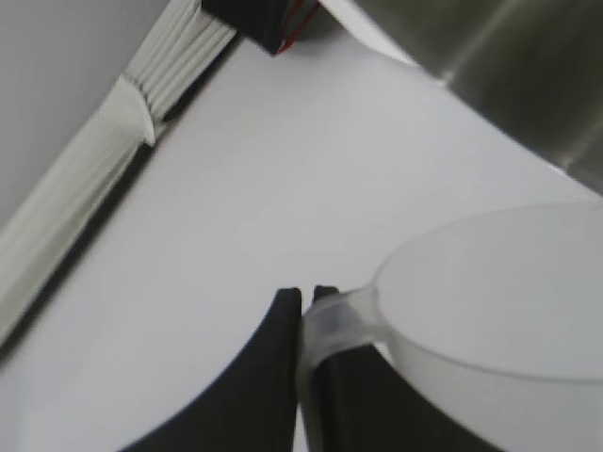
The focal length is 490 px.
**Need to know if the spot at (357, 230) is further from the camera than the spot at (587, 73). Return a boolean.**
true

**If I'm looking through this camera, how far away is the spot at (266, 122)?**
94.1 centimetres

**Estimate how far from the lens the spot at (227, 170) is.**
94.2 centimetres

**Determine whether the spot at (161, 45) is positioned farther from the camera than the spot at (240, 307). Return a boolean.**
true

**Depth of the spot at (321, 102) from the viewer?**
84.9 centimetres

